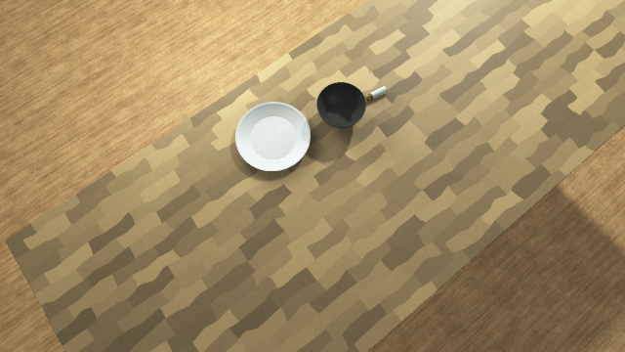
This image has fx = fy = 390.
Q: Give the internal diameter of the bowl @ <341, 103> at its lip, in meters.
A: 0.13
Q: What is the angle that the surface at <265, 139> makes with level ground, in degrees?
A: 0
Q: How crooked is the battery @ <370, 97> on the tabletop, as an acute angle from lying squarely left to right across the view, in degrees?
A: 29
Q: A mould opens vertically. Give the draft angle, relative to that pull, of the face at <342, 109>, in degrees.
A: 90
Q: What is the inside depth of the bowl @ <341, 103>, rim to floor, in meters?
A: 0.05
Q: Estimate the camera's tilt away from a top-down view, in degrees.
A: 17
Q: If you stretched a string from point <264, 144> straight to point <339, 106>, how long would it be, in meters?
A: 0.23
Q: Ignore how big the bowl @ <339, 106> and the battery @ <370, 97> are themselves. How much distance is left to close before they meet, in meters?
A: 0.03
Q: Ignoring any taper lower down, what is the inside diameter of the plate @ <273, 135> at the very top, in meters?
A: 0.19
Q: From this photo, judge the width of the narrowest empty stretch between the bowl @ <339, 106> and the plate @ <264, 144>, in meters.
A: 0.04
